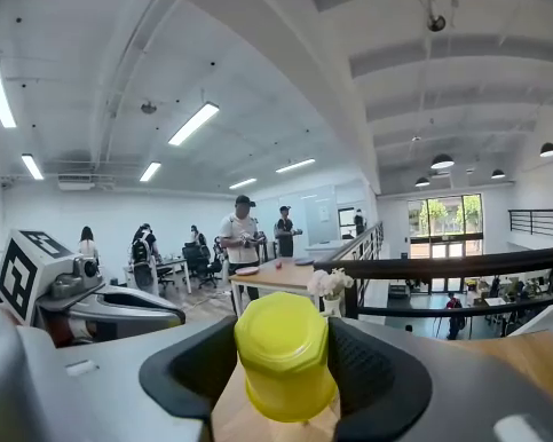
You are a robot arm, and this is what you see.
What is the depth value of the point at [293, 282]? -> 4.4 feet
Which sits closer to the camera, the point at [252, 247] or the point at [386, 110], in this frame? -> The point at [252, 247]
How much distance separates the camera from the point at [300, 244]? -> 18.6 feet
How far off is the point at [231, 221] from whoever took this picture? -> 6.8 feet
Give the 3D distance separating the point at [293, 282] and the point at [230, 181]. -> 19.8 feet
What's the distance from my viewpoint to the point at [230, 181]? -> 21.8 feet
Depth reading at the point at [173, 277]? -> 14.3 feet
Work out how far the point at [173, 277] is from the point at [300, 244]. -> 13.2 feet
